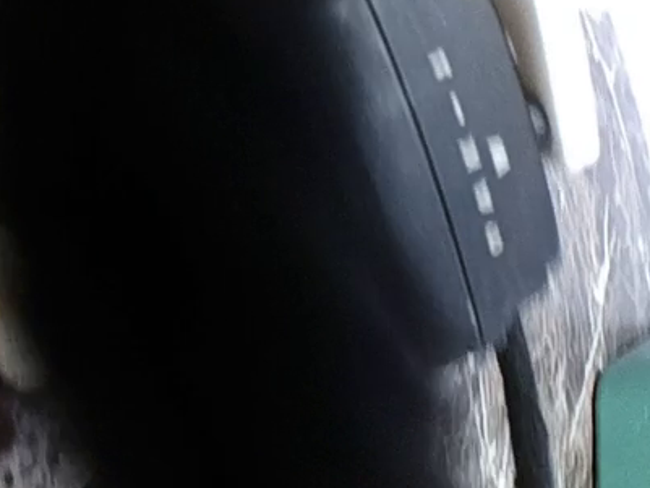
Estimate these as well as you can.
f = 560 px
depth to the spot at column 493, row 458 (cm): 21
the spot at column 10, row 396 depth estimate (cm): 9
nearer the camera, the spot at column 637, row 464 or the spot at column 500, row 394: spot at column 500, row 394
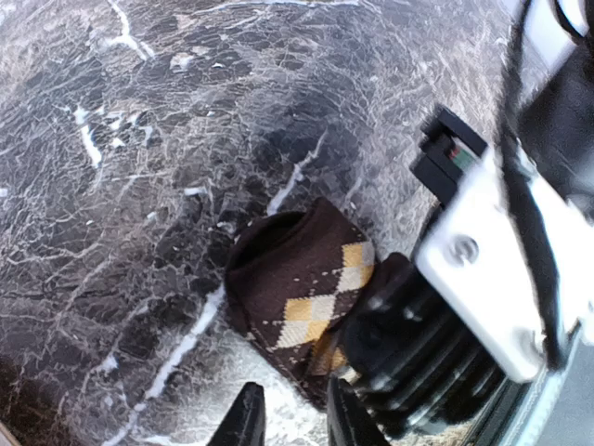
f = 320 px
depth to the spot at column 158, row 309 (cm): 14
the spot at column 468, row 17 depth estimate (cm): 31
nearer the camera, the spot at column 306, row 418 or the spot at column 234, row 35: spot at column 306, row 418
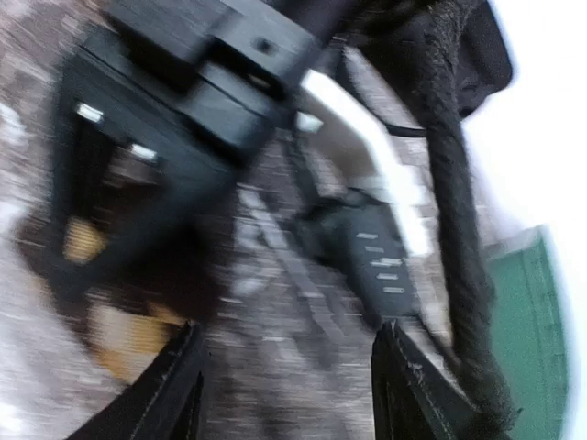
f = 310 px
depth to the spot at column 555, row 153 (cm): 39
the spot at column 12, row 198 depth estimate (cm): 10
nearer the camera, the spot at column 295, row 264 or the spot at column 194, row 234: spot at column 194, row 234
